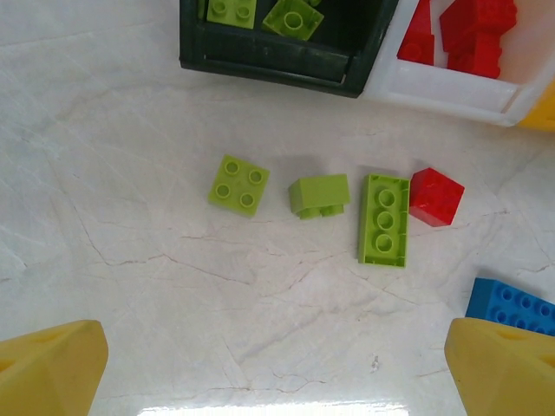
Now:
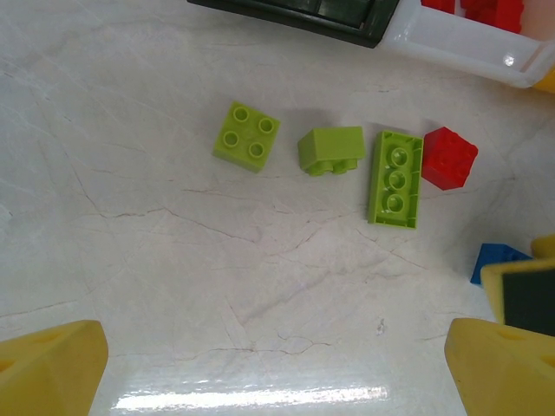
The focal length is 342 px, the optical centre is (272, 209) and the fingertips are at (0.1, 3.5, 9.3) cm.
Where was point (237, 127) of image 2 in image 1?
[228, 179]
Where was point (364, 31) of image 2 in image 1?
[346, 84]
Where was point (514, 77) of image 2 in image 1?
[496, 118]
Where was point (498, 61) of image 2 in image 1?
[478, 105]
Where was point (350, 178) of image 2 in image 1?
[341, 220]
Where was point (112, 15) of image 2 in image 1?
[116, 80]
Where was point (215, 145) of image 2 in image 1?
[209, 195]
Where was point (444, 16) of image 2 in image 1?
[421, 68]
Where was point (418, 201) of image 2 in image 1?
[407, 240]
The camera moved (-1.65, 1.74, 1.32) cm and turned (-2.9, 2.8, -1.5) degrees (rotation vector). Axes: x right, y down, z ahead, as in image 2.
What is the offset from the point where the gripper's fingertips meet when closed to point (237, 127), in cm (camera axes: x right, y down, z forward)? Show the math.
In image 1: (228, 179)
Lens distortion: small
Corrected for the turn = (228, 179) rotated by (2.9, -2.8, 1.5) degrees = (212, 160)
Disparity in y = 160 - 127 = 33 px
Pixels from centre = 160 - 209 = -49 px
Depth = (focal length × move down - pixels from centre × move ahead) / disparity = (342 × 1.74 - (-49) × 1.32) / 33 = (595.08 - (-64.68)) / 33 = 659.76 / 33 = 20.0 cm
Right of the camera = (x - centre x) × depth / focal length = (237 - 272) × 20.0 / 342 = -2.0 cm
Down from the camera = (y - centre y) × depth / focal length = (127 - 209) × 20.0 / 342 = -4.8 cm
Offset = (right, down, depth) - fingertips = (-2.0, -4.8, 20.0) - (0.1, 3.5, 9.3) = (-2.1, -8.3, 10.7) cm
If I closed now, would that point be between the fingertips? no
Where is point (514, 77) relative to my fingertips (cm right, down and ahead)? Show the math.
In image 1: (496, 118)
Lens distortion: small
Corrected for the turn = (496, 118) rotated by (2.9, -2.8, 1.5) degrees = (478, 108)
Disparity in x = 478 - 514 = -36 px
Pixels from centre = 478 - 272 = 206 px
Depth = (focal length × move right - pixels from centre × move ahead) / disparity = (342 × (-1.65) - 206 × 1.32) / (-36) = (-564.3 - 271.92) / (-36) = -836.22 / (-36) = 23.2 cm
Right of the camera ≈ 16.7 cm
Down from the camera ≈ -9.1 cm
Offset = (right, down, depth) - fingertips = (16.7, -9.1, 23.2) - (0.1, 3.5, 9.3) = (16.6, -12.6, 13.9) cm
If I closed now, would that point be between the fingertips? no
